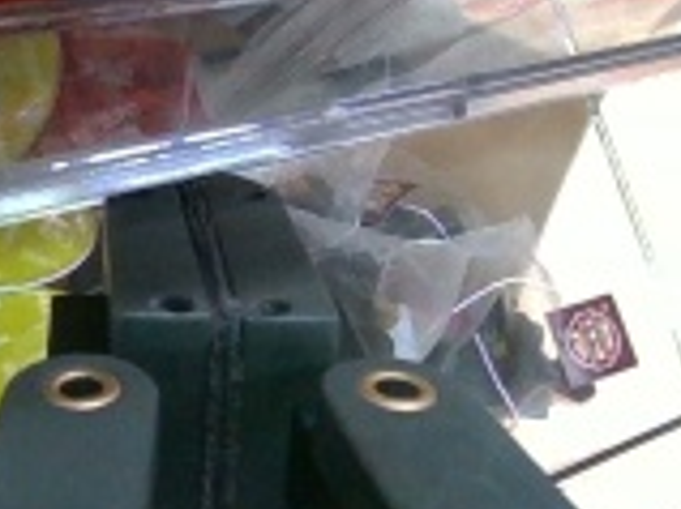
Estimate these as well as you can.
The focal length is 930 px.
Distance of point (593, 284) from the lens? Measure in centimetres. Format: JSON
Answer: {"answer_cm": 26.1}
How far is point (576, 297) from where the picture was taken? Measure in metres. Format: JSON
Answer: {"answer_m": 0.260}
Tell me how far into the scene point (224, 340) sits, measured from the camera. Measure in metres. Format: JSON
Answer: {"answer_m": 0.088}
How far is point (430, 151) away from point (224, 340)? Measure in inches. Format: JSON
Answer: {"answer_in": 7.5}
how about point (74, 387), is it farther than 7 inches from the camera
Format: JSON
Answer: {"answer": false}
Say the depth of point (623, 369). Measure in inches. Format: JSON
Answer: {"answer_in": 10.1}
